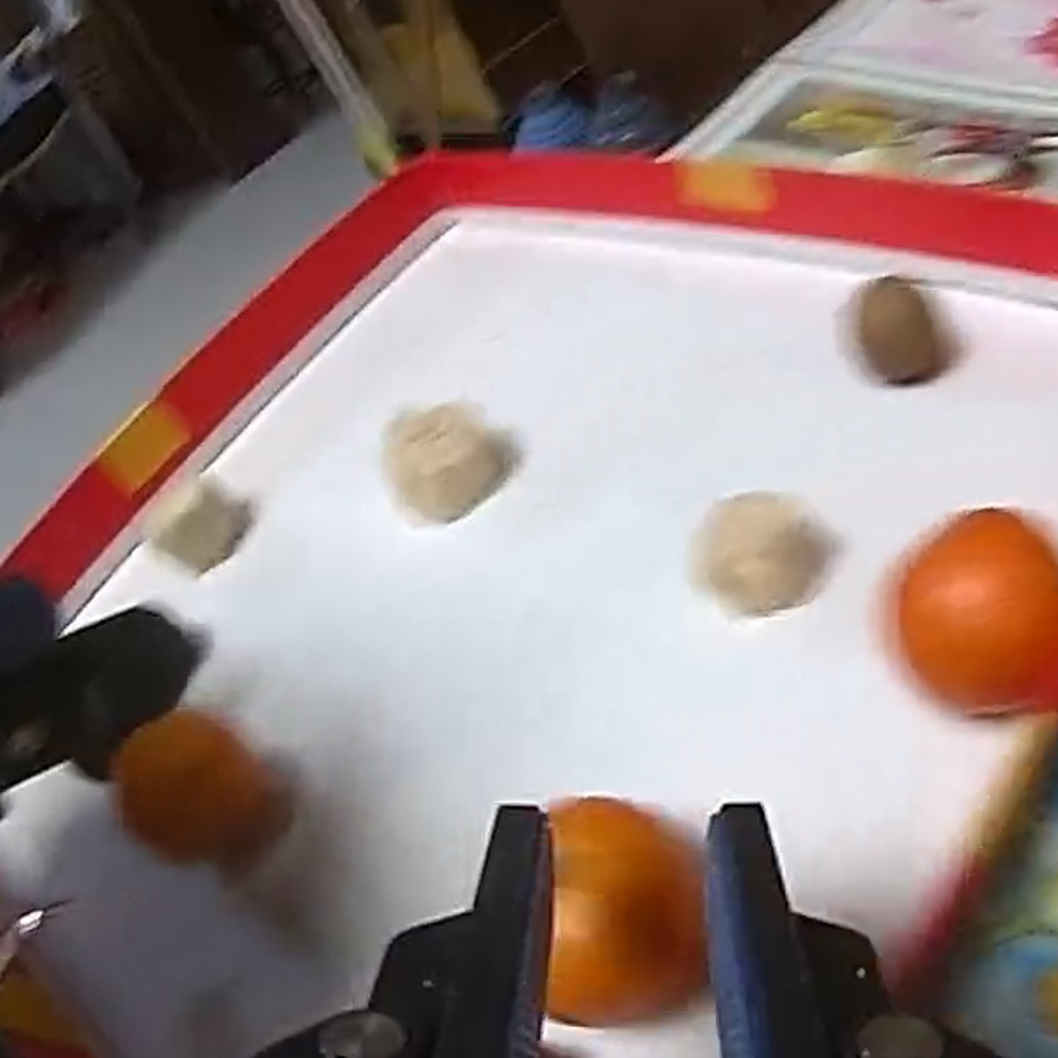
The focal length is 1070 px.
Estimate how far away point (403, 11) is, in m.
1.915
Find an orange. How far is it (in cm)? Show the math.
Pixel: (984, 608)
Endpoints: (952, 521), (1016, 710)
Apparent size = sqrt((1016 - 952)^2 + (710 - 521)^2) = 200 px
Actual size ≈ 3.1 cm
Distance = focal length * actual size / apparent size = 1070 * 3.1 / 200 = 16.6 cm
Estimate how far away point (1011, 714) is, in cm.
16.9
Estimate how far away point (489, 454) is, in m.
0.246
